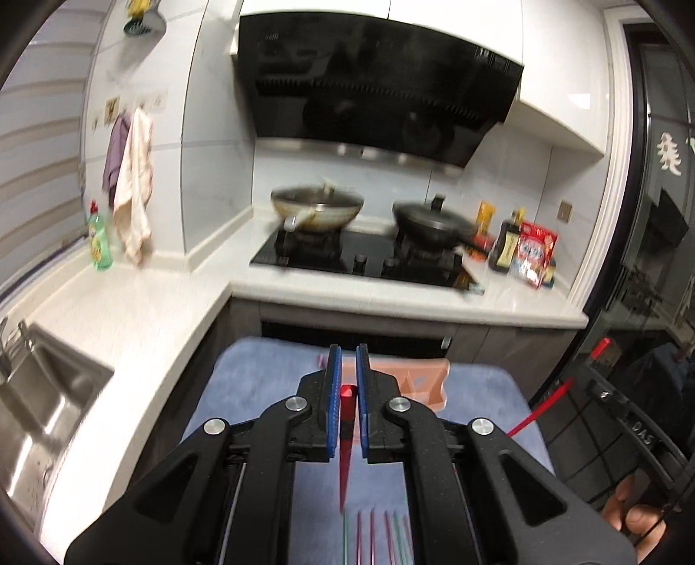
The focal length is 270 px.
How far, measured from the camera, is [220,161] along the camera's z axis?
2.439 ft

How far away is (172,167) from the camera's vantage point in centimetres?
52.6

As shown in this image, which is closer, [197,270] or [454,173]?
[197,270]

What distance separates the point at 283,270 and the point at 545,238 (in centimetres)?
102.2

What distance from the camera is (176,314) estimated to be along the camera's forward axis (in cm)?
51.0

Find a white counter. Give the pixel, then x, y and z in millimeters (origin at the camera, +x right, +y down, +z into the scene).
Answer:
[130, 313], at (-512, 74, 472)

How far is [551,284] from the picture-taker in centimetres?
96.5

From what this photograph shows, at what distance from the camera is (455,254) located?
0.91m

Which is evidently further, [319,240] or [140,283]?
[319,240]

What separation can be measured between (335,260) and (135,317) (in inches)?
24.03

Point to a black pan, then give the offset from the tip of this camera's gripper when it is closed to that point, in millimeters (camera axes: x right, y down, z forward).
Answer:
(430,222), offset (258, -222, 668)

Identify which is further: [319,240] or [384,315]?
[319,240]

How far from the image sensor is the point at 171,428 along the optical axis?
381 millimetres

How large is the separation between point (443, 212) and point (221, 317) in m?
0.79

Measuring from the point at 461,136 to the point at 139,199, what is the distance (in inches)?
43.28

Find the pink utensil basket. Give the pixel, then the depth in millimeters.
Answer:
(417, 378), 401 millimeters

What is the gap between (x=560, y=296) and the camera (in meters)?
0.91

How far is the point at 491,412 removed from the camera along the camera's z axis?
467 mm

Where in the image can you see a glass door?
(652, 261)

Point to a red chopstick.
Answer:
[345, 439]

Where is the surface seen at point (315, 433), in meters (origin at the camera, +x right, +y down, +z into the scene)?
(-0.009, 0.043, 0.066)

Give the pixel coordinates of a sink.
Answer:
(39,391)

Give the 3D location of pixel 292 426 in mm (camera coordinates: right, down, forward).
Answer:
(-16, 42, 69)
